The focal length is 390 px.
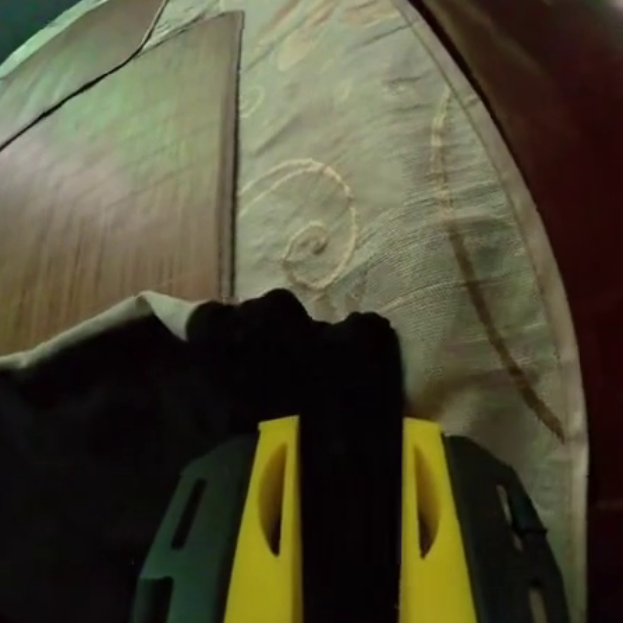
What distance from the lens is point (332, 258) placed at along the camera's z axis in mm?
225

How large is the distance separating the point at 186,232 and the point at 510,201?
238mm

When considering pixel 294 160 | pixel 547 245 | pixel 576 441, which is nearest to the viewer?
pixel 576 441

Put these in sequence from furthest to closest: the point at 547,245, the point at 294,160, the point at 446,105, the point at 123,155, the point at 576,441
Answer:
the point at 123,155 > the point at 294,160 > the point at 446,105 > the point at 547,245 > the point at 576,441

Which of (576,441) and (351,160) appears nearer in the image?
(576,441)

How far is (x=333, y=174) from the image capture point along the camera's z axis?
246 millimetres

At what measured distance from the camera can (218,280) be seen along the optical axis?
0.278 meters

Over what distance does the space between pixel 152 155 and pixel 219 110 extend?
7.9cm

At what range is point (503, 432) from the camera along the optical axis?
14.2 cm

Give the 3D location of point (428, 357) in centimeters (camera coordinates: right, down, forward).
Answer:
(5.1, 1.9, 16.5)

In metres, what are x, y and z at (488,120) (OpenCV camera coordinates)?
(0.089, -0.109, 0.191)

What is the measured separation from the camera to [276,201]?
27.6cm

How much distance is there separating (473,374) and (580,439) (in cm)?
5.4

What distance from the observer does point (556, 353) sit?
0.462 ft

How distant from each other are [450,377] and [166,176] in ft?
1.051

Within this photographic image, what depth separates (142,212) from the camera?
348 mm

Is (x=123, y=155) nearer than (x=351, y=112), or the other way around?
(x=351, y=112)

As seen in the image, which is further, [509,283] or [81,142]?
[81,142]

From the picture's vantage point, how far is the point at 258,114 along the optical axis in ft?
1.107

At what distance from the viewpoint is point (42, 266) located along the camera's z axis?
391 millimetres

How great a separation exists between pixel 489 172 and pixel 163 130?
35.0 centimetres

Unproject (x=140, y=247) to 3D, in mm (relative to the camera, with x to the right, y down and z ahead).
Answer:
(-147, -62, 329)

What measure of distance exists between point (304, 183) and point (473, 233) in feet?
0.416
